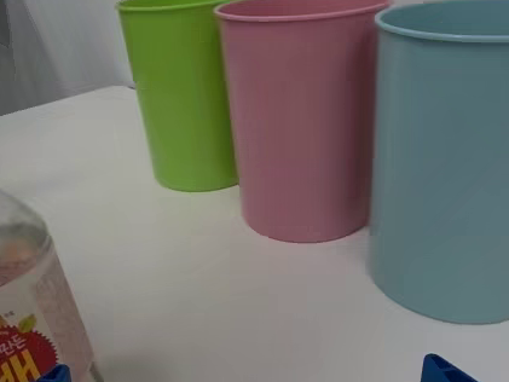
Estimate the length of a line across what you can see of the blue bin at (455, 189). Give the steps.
True span ≈ 25.9 cm
Edges: (453, 0), (453, 320)
Apparent span = 320 − 0 = 320 px
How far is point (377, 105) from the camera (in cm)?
35.8
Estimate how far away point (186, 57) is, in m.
0.523
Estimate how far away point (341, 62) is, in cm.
39.7
